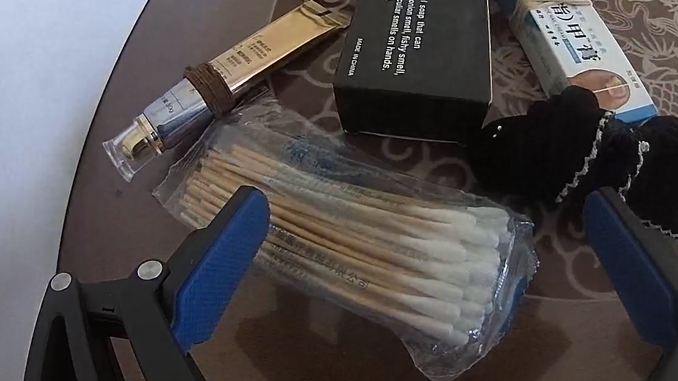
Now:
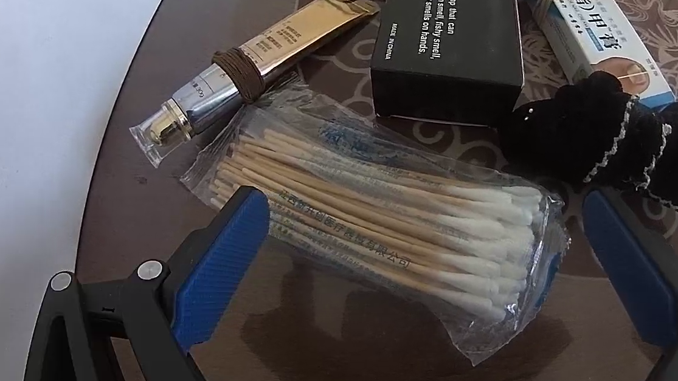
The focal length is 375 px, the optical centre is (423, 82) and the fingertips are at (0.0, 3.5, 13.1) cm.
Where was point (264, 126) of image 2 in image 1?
[232, 142]
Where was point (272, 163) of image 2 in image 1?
[238, 179]
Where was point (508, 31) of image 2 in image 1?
[477, 44]
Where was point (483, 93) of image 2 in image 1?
[452, 109]
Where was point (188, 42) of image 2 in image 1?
[166, 55]
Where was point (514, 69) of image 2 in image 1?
[481, 85]
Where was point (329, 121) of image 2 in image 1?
[295, 137]
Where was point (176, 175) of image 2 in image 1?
[149, 189]
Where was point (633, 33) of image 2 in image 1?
[614, 43]
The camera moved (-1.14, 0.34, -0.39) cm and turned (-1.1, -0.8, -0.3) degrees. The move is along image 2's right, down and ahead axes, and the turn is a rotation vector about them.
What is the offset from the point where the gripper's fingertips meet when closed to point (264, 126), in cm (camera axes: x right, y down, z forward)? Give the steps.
Same point in image 1: (232, 142)
Lens distortion: too large to triangulate
Estimated depth: about 14.6 cm
Right of the camera: about -6.6 cm
Down from the camera: about 1.8 cm
Offset = (right, down, depth) - fingertips = (-6.6, 1.8, 14.6) - (0.0, 3.5, 13.1) = (-6.6, -1.7, 1.5) cm
Is that point where the fingertips would close? no
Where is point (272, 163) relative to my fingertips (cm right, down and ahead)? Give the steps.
Same point in image 1: (238, 179)
Lens distortion: too large to triangulate
Estimated depth: about 13.7 cm
Right of the camera: about -5.9 cm
Down from the camera: about 3.2 cm
Offset = (right, down, depth) - fingertips = (-5.9, 3.2, 13.7) - (0.0, 3.5, 13.1) = (-5.9, -0.3, 0.6) cm
Is that point where the fingertips would close? no
